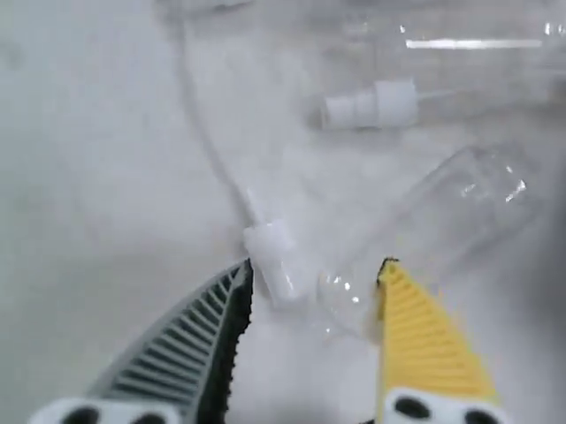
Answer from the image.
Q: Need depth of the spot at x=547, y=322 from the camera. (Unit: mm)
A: 192 mm from the camera.
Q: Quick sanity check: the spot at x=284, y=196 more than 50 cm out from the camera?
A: no
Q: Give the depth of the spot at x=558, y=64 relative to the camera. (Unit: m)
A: It's about 0.196 m away.
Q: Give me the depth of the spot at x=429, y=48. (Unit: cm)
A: 20.5 cm, roughly.
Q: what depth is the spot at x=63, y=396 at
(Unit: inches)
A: Around 8.4 in.
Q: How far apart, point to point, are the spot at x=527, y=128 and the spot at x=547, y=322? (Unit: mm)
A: Roughly 95 mm in a straight line.
